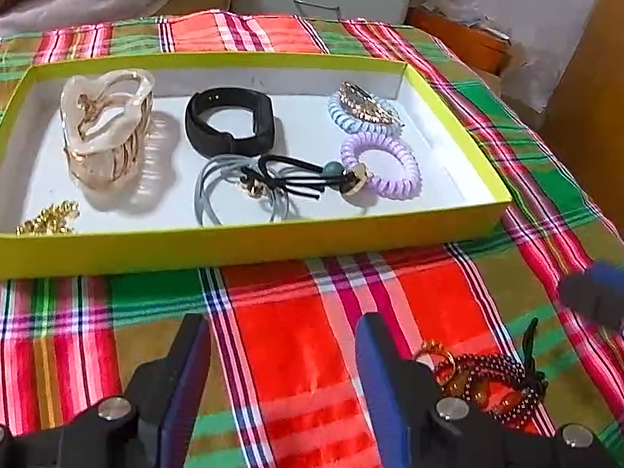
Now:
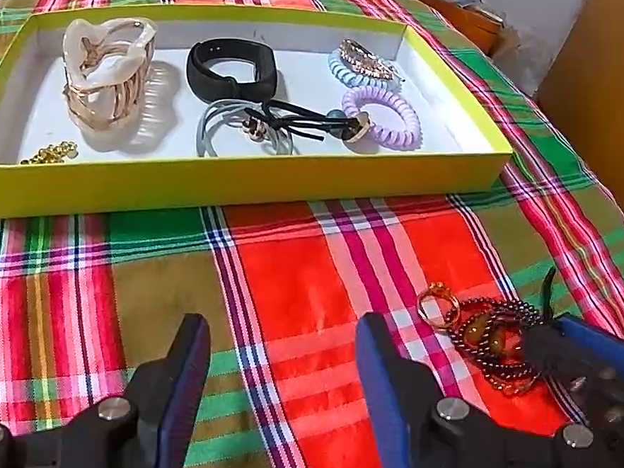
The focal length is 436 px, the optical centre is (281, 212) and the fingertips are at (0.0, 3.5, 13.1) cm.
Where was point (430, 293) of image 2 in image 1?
[424, 351]
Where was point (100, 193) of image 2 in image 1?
[100, 257]
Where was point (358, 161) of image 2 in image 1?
[356, 221]
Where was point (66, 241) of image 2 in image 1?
[70, 304]
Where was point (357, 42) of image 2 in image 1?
[357, 85]
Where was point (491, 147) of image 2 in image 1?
[491, 196]
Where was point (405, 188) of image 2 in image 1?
[402, 241]
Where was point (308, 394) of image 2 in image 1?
[301, 451]
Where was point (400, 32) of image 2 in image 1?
[400, 72]
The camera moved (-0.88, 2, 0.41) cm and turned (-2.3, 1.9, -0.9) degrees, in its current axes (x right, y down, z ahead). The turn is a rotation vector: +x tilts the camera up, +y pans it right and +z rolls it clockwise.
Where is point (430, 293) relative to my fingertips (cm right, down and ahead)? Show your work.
Same point in image 1: (424, 351)
Lens distortion: too large to triangulate
Estimated depth ≈ 19.1 cm
Right of the camera ≈ 6.9 cm
Down from the camera ≈ 3.7 cm
Offset = (right, down, depth) - fingertips = (6.9, 3.7, 19.1) - (0.0, 3.5, 13.1) = (6.9, 0.2, 6.0) cm
If I closed now, would that point be between the fingertips? no
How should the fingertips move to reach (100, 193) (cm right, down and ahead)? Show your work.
Same point in image 1: (100, 257)
Lens distortion: too large to triangulate
Estimated depth ≈ 17.1 cm
Right of the camera ≈ -7.6 cm
Down from the camera ≈ -0.8 cm
Offset = (right, down, depth) - fingertips = (-7.6, -0.8, 17.1) - (0.0, 3.5, 13.1) = (-7.6, -4.3, 4.0) cm
If I closed now, would that point be between the fingertips? no
